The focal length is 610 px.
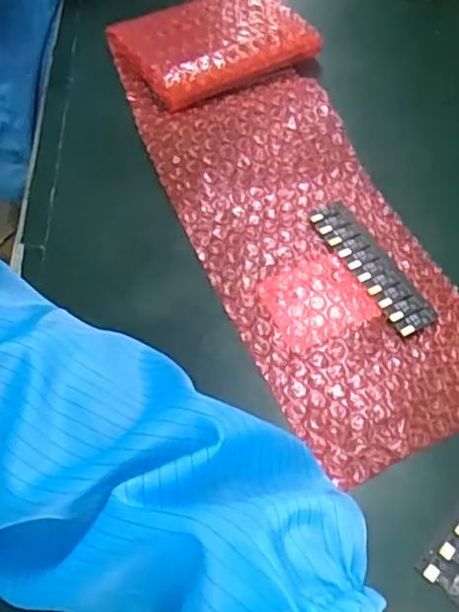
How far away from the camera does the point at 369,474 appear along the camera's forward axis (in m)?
0.282

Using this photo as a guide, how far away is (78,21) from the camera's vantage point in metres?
0.508

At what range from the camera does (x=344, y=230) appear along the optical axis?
35.5 cm

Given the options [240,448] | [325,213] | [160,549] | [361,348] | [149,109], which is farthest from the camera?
[149,109]

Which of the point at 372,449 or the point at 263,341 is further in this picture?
the point at 263,341

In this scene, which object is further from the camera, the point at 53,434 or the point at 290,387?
the point at 290,387

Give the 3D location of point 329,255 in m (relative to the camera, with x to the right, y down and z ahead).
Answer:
(0.059, -0.029, 0.350)

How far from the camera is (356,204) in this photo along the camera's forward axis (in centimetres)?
37.0

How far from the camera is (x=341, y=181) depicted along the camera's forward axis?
379 millimetres

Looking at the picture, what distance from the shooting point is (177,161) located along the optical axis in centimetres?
39.1

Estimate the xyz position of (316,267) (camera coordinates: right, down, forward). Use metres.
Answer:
(0.050, -0.022, 0.347)

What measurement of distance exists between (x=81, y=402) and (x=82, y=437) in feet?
0.047

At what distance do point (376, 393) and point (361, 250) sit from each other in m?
0.088

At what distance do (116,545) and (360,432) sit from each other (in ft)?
0.461

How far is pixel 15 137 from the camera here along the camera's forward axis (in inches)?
28.46

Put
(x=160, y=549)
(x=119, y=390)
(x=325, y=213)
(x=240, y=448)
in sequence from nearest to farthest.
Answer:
(x=160, y=549), (x=240, y=448), (x=119, y=390), (x=325, y=213)

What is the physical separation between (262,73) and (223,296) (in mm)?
183

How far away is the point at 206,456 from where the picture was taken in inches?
8.05

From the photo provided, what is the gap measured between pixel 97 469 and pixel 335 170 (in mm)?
246

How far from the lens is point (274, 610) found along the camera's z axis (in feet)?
0.605

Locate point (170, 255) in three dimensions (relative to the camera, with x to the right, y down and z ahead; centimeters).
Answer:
(-3.4, -3.0, 36.9)

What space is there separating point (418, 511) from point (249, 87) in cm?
30.2

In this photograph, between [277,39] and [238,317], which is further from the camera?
[277,39]
